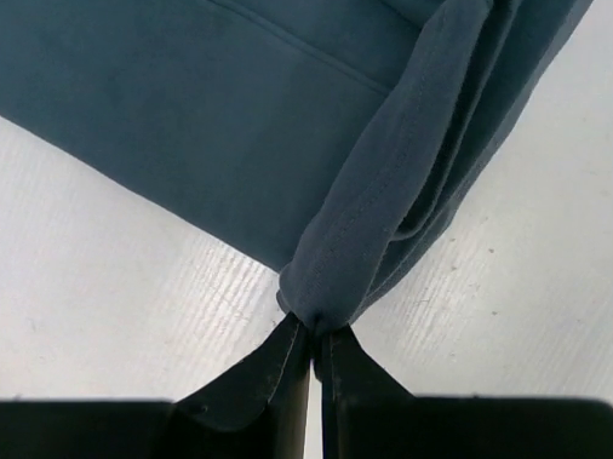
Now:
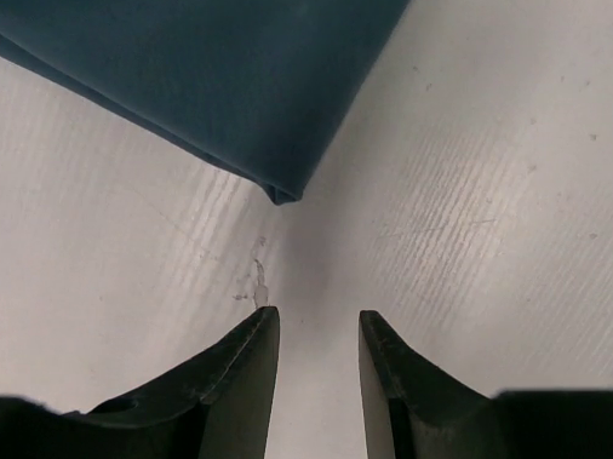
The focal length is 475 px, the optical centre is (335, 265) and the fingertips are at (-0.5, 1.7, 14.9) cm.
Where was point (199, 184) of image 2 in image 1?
[240, 269]
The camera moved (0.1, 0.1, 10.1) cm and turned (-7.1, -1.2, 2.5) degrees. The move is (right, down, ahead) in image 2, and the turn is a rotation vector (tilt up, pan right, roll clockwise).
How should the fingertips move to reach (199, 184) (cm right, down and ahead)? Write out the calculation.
Match in image 1: (240, 269)
Lens distortion: small
Corrected for the turn = (240, 269) rotated by (7.1, 1.2, -2.5) degrees = (249, 214)
Shift in x = 249 − 199 = 50 px
Pixels from centre = 249 − 335 = -86 px
Depth = (focal length × move right − pixels from centre × move ahead) ÷ shift = (475 × 0.1 − (-86) × 10.1) ÷ 50 = (47.5 − (-868.6)) ÷ 50 = 916.1 ÷ 50 = 18.3 cm
Right of the camera = (x − centre x) × depth ÷ focal length = (199 − 335) × 18.3 ÷ 475 = -5.2 cm
Down from the camera = (y − centre y) × depth ÷ focal length = (184 − 265) × 18.3 ÷ 475 = -3.1 cm
From the fingertips = (right, down, depth) − fingertips = (-5.2, -3.1, 18.3) − (-0.5, 1.7, 14.9) = (-4.7, -4.8, 3.4) cm
Is that point where the fingertips would close? no
